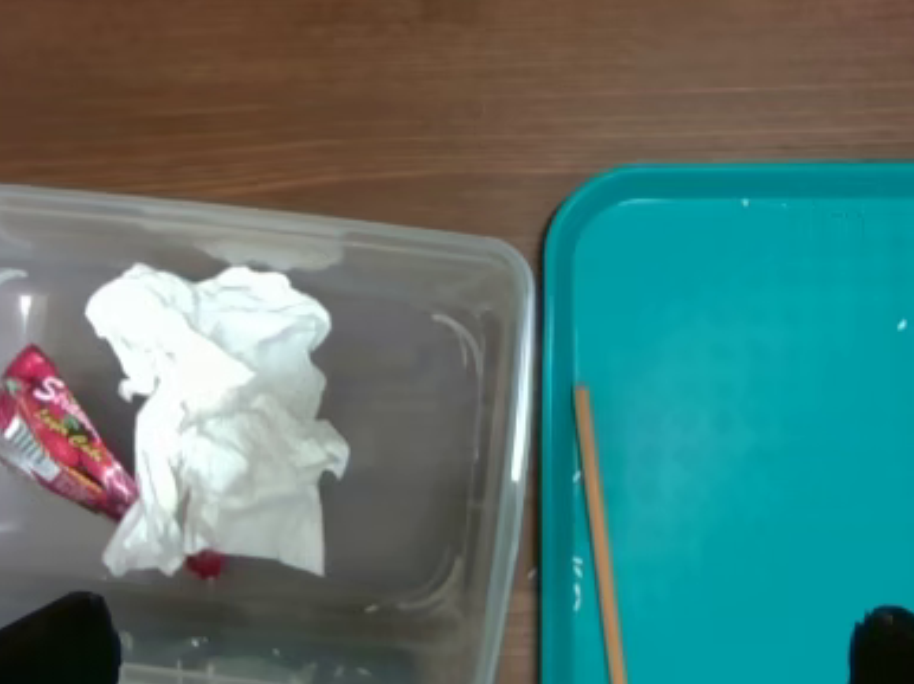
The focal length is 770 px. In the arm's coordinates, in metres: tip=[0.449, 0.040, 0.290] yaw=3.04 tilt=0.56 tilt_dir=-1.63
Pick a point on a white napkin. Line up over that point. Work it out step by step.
White napkin: at (223, 420)
Going straight down, the gripper lands at: (498, 507)
Offset right in the picture ≈ -0.117 m
Offset up in the picture ≈ 0.033 m
Picture right, in the arm's axes = (cos(yaw), sin(yaw)) = (cos(3.04), sin(3.04)) = (-0.995, 0.101)
Picture up, in the arm's axes = (-sin(yaw), cos(yaw)) = (-0.101, -0.995)
Move = offset right · picture right + offset up · picture up = -0.117 · (-0.995, 0.101) + 0.033 · (-0.101, -0.995) = (0.113, -0.045) m
New position = tip + move = (0.449, 0.040) + (0.113, -0.045) = (0.562, -0.005) m
Distance to move = √(0.113² + (-0.045)²) = 0.122 m
Lined up before the move (within 0.02 m)? 0.122 ≥ 0.02, so no
